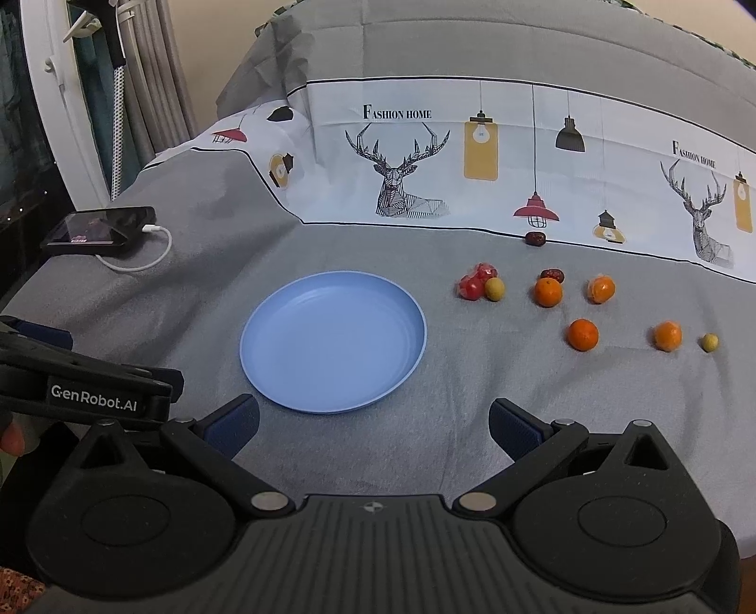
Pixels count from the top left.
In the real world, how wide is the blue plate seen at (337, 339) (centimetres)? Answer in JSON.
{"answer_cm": 19.6}

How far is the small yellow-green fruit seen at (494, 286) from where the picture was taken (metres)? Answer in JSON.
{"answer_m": 0.412}

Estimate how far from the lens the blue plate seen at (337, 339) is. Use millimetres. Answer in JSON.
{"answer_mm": 383}

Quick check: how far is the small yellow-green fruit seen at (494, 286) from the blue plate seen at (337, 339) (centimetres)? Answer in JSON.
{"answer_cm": 19.9}

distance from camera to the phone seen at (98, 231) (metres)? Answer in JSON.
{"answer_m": 0.294}

